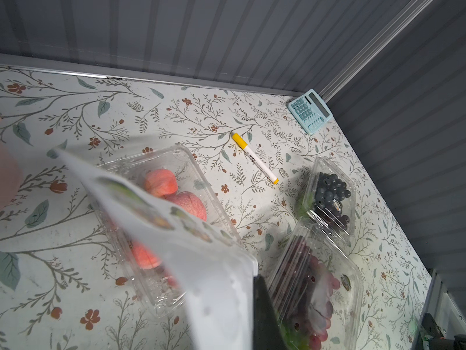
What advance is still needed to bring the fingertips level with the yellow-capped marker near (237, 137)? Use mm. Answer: about 358 millimetres
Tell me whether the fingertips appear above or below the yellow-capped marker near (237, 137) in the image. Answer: below
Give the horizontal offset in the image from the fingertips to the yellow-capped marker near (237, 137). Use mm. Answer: left 31 millimetres
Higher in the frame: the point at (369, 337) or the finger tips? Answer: the finger tips
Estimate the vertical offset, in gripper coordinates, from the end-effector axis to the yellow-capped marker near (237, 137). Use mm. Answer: down 40 millimetres
